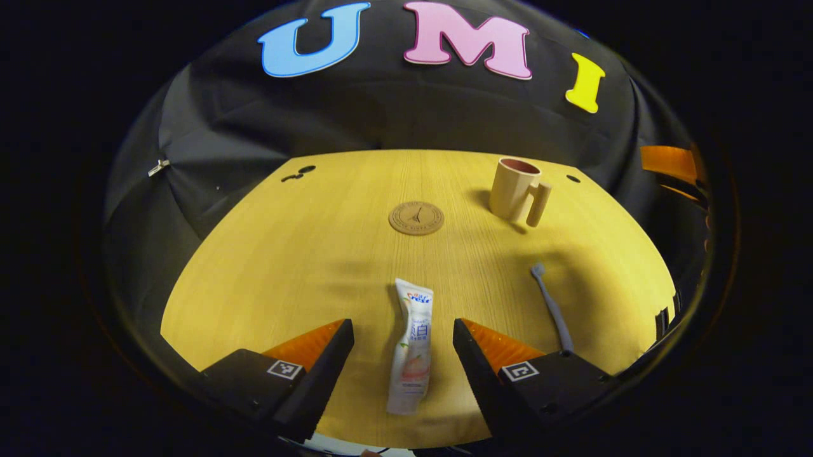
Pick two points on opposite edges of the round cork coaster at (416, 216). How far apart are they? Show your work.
Physical size ≈ 8.9 cm
Edge pixels: (389, 218), (443, 218)
Apparent size = 443 − 389 = 54 px
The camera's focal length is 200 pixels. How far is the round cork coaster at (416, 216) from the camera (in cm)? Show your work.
Depth = focal length × physical size ÷ apparent size = 200 × 8.9 ÷ 54 = 33.0 cm
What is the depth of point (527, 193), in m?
0.282
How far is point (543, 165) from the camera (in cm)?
53.3
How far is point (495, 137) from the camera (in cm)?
52.0
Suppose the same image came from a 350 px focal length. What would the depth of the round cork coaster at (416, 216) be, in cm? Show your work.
Depth = focal length × physical size ÷ apparent size = 350 × 8.9 ÷ 54 = 57.7 cm
